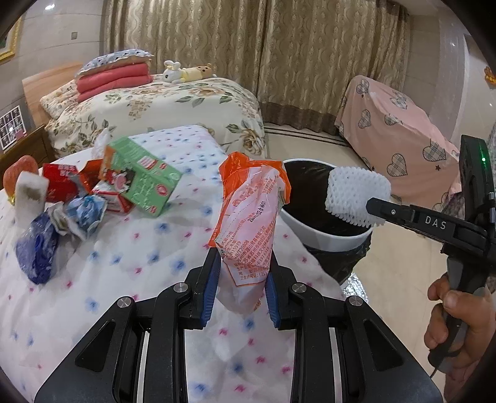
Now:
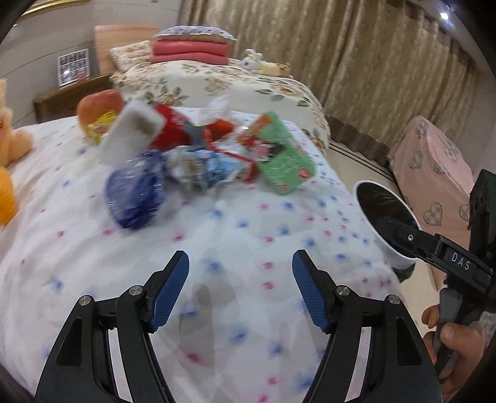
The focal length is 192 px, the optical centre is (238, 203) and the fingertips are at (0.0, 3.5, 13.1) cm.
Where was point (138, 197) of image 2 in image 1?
[32, 259]
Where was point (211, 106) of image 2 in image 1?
[96, 145]
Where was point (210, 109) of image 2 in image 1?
[96, 148]
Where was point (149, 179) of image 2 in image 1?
[35, 243]
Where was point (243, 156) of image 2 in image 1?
[110, 191]
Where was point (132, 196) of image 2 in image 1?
[29, 259]
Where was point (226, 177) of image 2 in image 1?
[99, 217]
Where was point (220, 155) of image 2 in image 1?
[94, 197]
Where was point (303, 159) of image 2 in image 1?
[157, 175]
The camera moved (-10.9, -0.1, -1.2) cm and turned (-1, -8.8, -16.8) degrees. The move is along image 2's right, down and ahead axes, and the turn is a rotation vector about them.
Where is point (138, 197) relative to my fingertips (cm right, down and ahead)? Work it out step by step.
In image 1: (32, 259)
Lens distortion: too large to triangulate
Depth by eye ≈ 13.7 cm
Right of the camera ≈ -7.9 cm
Down from the camera ≈ -0.5 cm
From the fingertips = (right, down, depth) - fingertips = (-7.9, -0.5, 13.7) - (0.0, 3.5, 13.1) = (-7.9, -4.0, 0.6) cm
Would closing now pinch that exact spot? no
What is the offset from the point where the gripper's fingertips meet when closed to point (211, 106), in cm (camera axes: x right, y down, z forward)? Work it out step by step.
In image 1: (96, 145)
Lens distortion: too large to triangulate
Depth by eye ≈ 26.8 cm
Right of the camera ≈ -4.2 cm
Down from the camera ≈ -15.0 cm
From the fingertips = (right, down, depth) - fingertips = (-4.2, -15.0, 26.8) - (0.0, 3.5, 13.1) = (-4.2, -18.5, 13.7) cm
Would closing now pinch that exact spot? no
